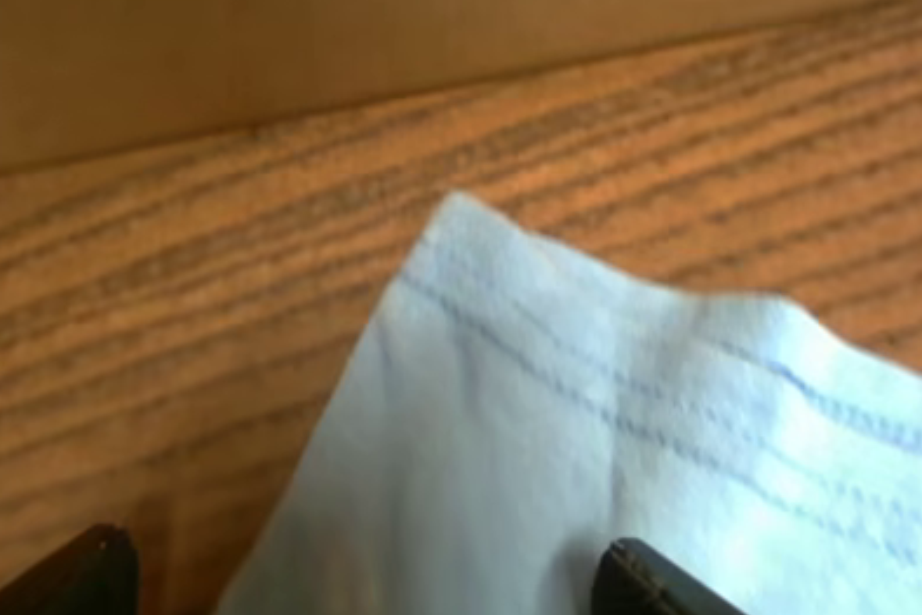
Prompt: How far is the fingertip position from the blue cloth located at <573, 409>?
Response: approx. 4.2 centimeters

